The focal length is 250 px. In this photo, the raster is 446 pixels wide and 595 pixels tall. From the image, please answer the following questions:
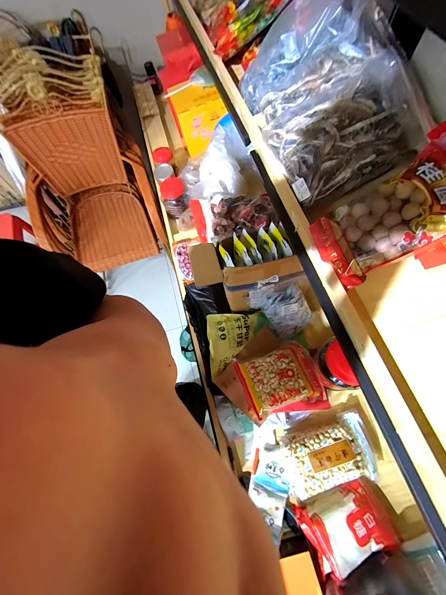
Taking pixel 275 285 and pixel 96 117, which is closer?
pixel 275 285

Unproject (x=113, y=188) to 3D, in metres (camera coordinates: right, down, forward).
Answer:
(-0.576, -0.573, 1.311)

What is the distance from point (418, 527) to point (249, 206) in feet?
3.128

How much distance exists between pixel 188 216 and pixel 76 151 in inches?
24.62

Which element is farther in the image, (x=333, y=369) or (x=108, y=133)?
(x=108, y=133)

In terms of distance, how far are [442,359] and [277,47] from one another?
0.741m

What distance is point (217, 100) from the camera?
2.978 feet

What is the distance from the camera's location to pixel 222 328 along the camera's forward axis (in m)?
0.767

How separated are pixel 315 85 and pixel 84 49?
1.281 m

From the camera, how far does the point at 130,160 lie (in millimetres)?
1131

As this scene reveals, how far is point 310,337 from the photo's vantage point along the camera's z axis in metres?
0.820

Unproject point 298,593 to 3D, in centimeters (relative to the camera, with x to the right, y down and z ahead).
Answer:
(16.2, 63.3, 53.3)

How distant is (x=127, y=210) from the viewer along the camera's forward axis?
133.9 cm

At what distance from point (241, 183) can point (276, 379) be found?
2.503 ft

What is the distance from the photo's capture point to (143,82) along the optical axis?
1356 mm

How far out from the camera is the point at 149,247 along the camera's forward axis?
123.0cm

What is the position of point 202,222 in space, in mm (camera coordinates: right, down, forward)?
(-73, -271, 903)

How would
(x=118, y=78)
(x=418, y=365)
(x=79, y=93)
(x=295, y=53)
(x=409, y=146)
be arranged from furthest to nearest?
1. (x=118, y=78)
2. (x=79, y=93)
3. (x=295, y=53)
4. (x=409, y=146)
5. (x=418, y=365)

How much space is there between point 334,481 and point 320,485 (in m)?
0.034

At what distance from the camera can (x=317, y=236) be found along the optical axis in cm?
47.0

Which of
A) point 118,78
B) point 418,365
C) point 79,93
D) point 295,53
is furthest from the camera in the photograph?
point 118,78

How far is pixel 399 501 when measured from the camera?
0.620 metres
